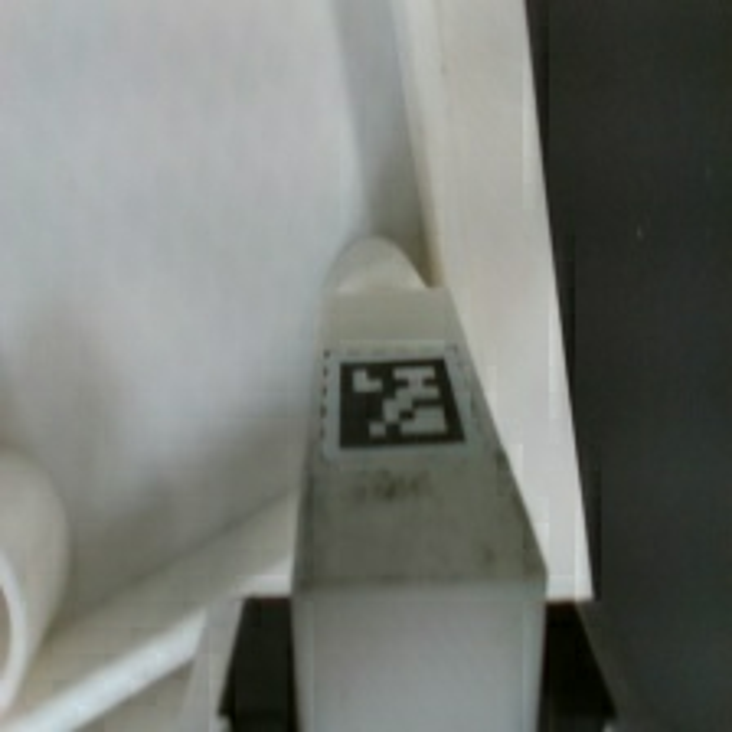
* **the surface at 645,96 camera distance:** 0.154 m
* **camera-to-surface at 194,544 distance:** 0.158 m
* **the surface at 674,364 distance from lens:** 0.166 m
* **deeper object, the surface at 615,119 vs the surface at 511,383:** The surface at 615,119
* **the surface at 553,553 distance from viewpoint:** 0.139 m
